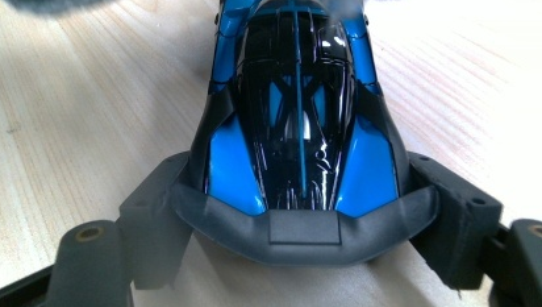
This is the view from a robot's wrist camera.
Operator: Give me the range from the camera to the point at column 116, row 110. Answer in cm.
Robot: 12.8
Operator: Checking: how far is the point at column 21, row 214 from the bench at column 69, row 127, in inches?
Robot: 1.5
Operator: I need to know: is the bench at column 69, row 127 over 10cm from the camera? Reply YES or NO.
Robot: YES.
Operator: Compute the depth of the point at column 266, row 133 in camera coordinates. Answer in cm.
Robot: 7.5
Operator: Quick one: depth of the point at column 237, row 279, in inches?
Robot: 3.6
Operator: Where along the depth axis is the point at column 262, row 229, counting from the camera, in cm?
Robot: 6.0
